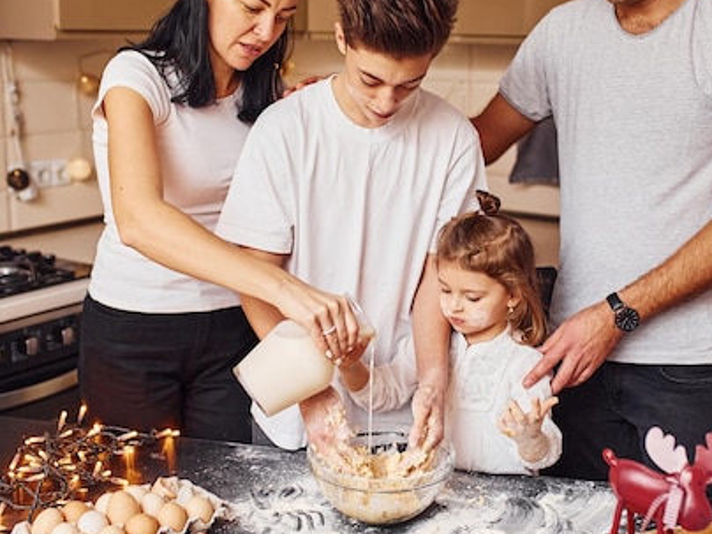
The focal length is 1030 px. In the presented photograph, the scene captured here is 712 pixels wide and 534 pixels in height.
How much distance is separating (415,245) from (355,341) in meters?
0.38

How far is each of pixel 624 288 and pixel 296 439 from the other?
0.62m

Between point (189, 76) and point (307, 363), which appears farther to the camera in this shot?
point (189, 76)

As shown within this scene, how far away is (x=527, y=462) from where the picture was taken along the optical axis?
1557 mm

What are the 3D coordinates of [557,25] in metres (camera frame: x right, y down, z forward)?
(0.38, -0.45, 1.90)

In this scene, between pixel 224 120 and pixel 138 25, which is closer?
pixel 224 120

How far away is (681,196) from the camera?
69.4 inches

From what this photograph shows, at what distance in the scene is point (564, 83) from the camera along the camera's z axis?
187 centimetres

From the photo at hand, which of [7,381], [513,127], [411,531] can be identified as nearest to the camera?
[411,531]

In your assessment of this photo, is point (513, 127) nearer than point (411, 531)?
No

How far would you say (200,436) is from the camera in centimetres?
198

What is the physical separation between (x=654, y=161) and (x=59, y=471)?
1.08m

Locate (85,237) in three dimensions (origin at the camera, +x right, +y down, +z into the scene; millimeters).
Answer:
(-797, -89, 3079)

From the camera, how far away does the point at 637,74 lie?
1764 millimetres

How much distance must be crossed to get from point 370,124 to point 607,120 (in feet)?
1.49

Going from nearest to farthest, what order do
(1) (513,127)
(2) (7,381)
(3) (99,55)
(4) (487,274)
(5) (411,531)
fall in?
1. (5) (411,531)
2. (4) (487,274)
3. (1) (513,127)
4. (2) (7,381)
5. (3) (99,55)

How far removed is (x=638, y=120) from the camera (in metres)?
1.76

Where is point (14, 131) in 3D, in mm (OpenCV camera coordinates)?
(-944, -377, 2894)

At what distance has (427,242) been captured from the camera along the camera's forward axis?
171cm

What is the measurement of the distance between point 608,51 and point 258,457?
0.93 m

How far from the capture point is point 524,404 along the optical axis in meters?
1.67

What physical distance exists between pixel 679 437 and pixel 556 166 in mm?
1430

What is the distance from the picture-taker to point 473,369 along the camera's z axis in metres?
1.73
